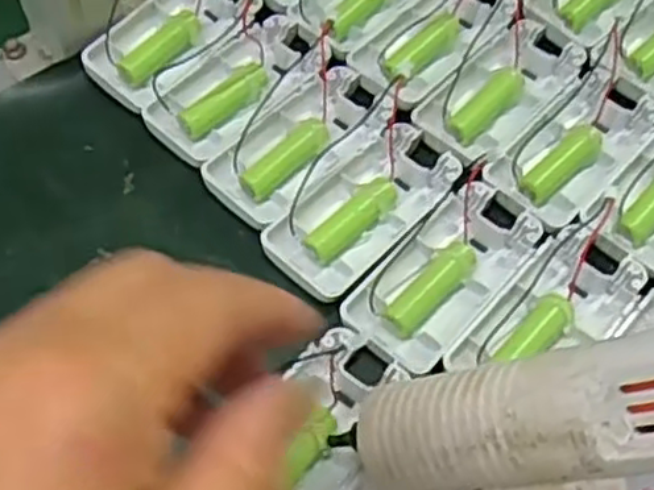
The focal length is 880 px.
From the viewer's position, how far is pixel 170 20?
43.7 centimetres

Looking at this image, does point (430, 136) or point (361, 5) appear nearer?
point (430, 136)

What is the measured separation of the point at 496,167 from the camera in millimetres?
400

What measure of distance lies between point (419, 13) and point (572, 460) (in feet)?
0.852

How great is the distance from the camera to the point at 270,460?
0.198 m

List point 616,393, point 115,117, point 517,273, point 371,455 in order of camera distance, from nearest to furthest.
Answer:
point 616,393, point 371,455, point 517,273, point 115,117

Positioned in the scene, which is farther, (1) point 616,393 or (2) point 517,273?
(2) point 517,273

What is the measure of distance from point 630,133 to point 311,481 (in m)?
0.222

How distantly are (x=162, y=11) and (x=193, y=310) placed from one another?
29.2 centimetres

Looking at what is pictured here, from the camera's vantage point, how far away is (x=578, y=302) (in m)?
0.383

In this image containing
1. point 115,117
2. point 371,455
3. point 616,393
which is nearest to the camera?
point 616,393

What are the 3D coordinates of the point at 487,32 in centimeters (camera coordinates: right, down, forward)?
(8.0, -10.7, 44.3)

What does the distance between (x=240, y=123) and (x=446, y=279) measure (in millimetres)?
123

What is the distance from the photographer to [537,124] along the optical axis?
16.27 inches

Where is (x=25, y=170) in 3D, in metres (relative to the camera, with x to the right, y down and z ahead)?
(-0.141, -0.035, 0.405)

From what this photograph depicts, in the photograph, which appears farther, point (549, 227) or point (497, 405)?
point (549, 227)

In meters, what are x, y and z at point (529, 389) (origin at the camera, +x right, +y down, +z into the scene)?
(0.060, 0.043, 0.262)

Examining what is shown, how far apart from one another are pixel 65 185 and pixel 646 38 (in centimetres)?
29.6

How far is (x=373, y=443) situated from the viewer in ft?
0.975

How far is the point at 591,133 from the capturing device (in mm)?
407

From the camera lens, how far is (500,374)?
273mm

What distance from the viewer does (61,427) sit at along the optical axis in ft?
0.526
